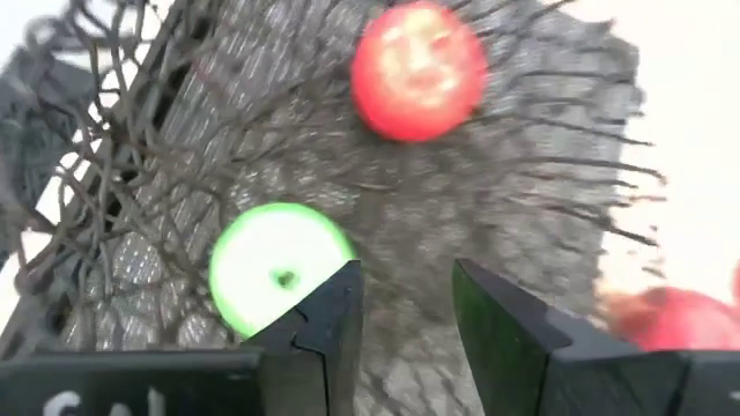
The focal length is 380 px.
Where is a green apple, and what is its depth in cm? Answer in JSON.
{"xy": [281, 250], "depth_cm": 19.1}
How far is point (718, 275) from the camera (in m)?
0.329
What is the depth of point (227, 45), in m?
0.269
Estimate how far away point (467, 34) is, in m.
0.231
